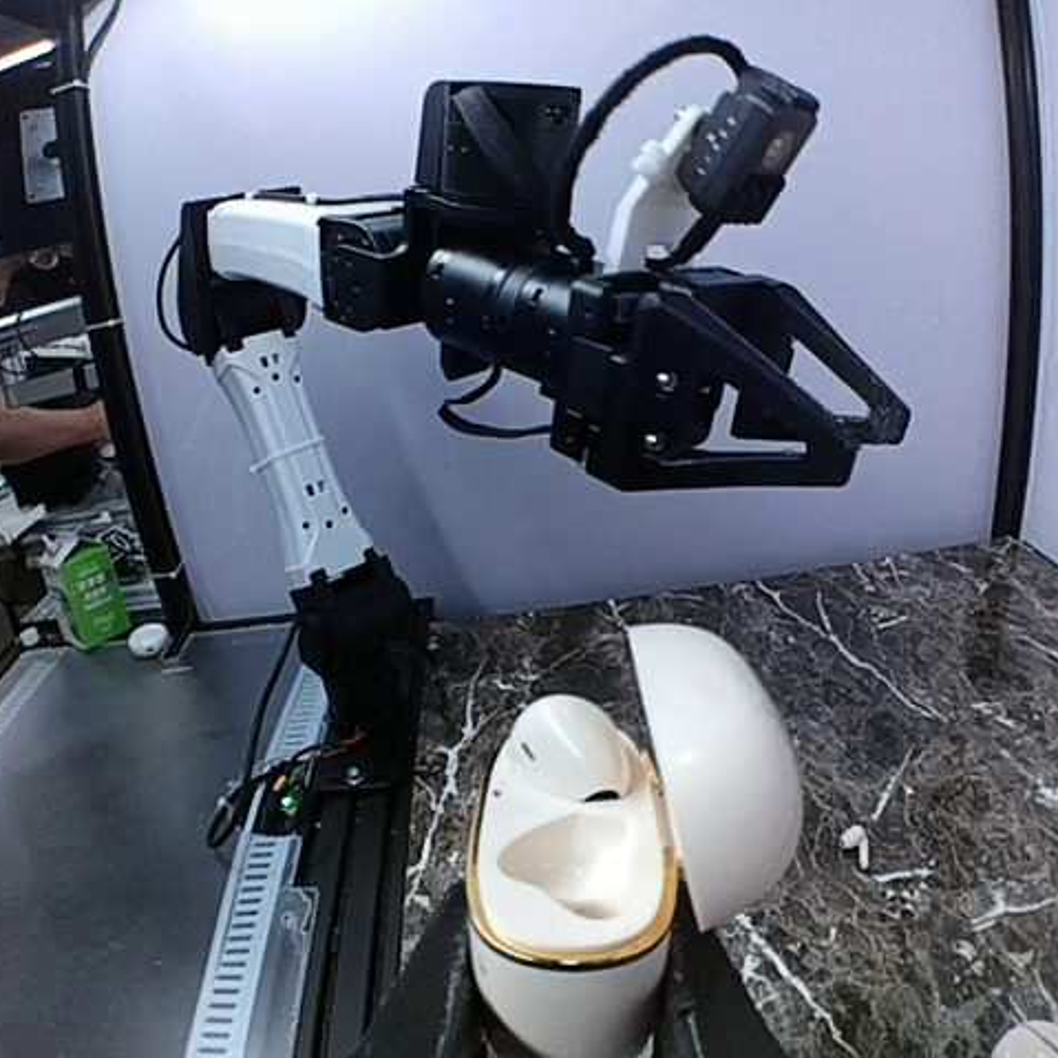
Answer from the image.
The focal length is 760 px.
Query: how far and which way, in camera directions (left/right, up/down, forward/back), is the white earbud seen at (568,749) from the charging case seen at (588,831)? Use millimetres. No need to be exact.
Result: left: 2, then up: 7, then forward: 10
Query: Does the white earbud measure under 30 millimeters across? (yes/no)
Result: Yes
